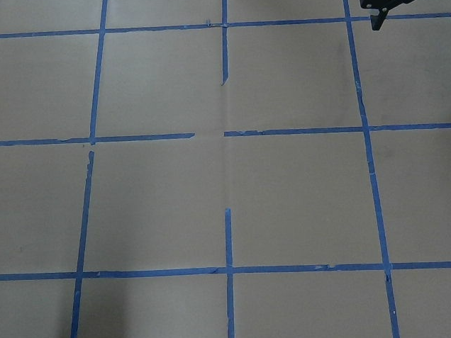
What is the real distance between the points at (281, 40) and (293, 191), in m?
0.306
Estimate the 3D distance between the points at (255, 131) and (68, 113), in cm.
34.7
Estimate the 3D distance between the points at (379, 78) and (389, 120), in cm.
9.0
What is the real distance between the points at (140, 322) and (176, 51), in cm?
49.6
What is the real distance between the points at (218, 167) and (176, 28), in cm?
30.9
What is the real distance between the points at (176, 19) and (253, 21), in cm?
15.3
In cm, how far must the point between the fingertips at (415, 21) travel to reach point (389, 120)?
33.8
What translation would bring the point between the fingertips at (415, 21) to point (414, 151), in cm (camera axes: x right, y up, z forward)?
11.6, -15.3, 29.1
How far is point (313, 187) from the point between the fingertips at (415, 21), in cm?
35.2
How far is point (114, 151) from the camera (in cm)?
88.2
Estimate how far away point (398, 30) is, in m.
0.951
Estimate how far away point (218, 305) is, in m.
0.766
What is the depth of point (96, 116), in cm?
91.1
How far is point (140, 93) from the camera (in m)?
0.929
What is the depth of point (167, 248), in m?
0.805
